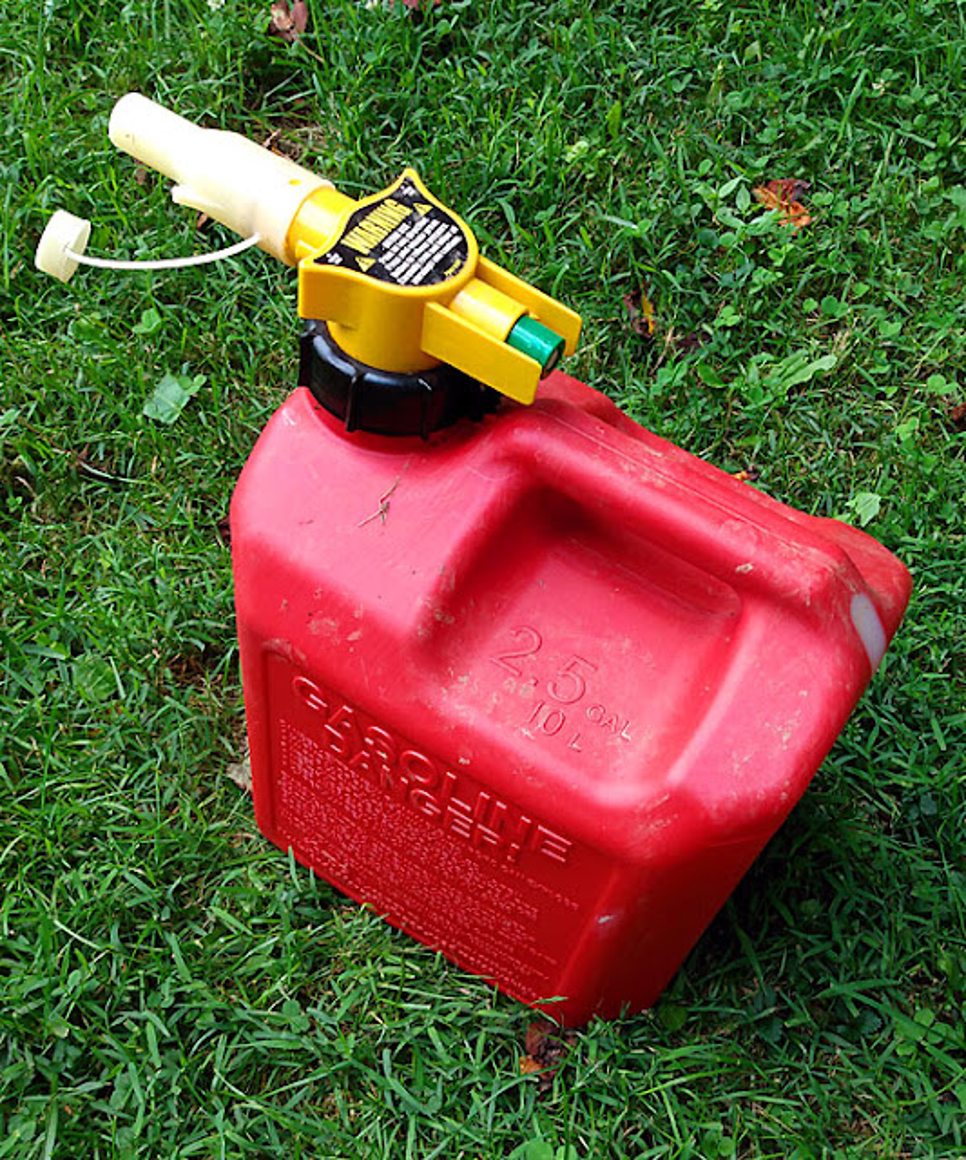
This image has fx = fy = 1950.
| larger of pair the yellow nozzle assembly at [357, 256] and the red gas can at [508, 602] | The red gas can |
| true width of the white spout cap at [216, 171] | 3 centimetres |
| the yellow nozzle assembly at [357, 256]_width | 6 centimetres |
| farther from viewpoint the white spout cap at [216, 171] vs the fallen brown leaf at [546, 1052] | The fallen brown leaf |
| line length the red gas can at [508, 602] to the fallen brown leaf at [546, 1052] | 23 centimetres |
